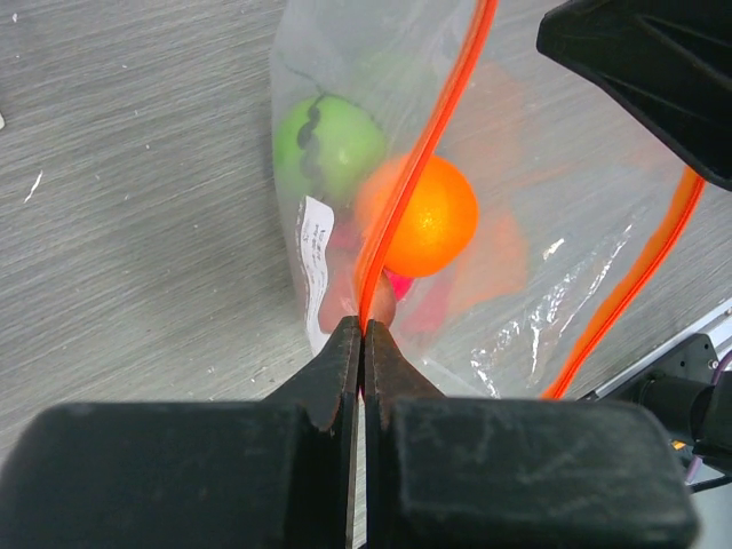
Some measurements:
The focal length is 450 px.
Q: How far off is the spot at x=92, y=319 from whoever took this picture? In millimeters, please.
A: 330mm
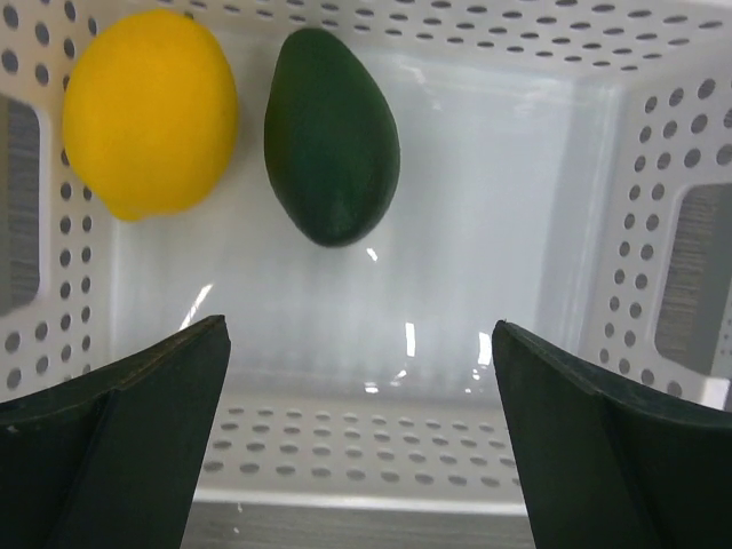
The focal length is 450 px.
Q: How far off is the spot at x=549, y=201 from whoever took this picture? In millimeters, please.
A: 248mm
